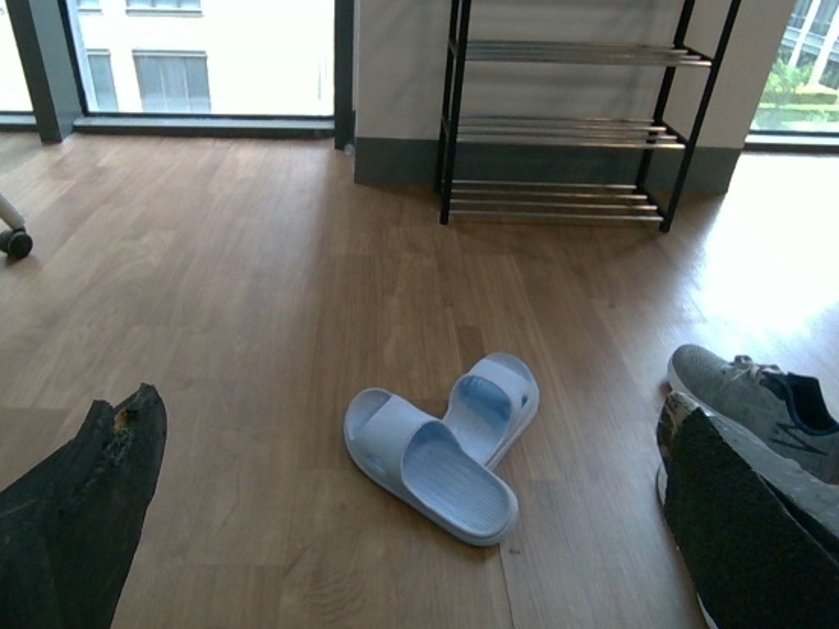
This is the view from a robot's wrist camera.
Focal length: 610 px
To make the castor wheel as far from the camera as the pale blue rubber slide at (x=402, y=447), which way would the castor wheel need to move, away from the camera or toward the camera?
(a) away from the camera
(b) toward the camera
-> (b) toward the camera
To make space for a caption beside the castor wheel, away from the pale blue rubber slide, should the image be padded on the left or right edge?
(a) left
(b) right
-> (a) left
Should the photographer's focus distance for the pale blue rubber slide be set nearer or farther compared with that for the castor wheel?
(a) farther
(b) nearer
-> (b) nearer
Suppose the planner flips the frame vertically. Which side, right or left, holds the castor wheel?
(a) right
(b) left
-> (b) left
